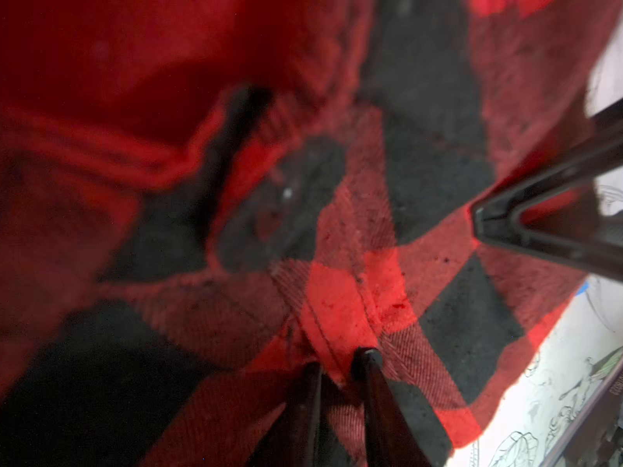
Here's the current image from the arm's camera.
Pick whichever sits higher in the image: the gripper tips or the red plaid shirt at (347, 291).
The red plaid shirt at (347, 291)

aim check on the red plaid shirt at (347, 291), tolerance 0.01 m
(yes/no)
No

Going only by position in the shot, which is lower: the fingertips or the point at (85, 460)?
The point at (85, 460)

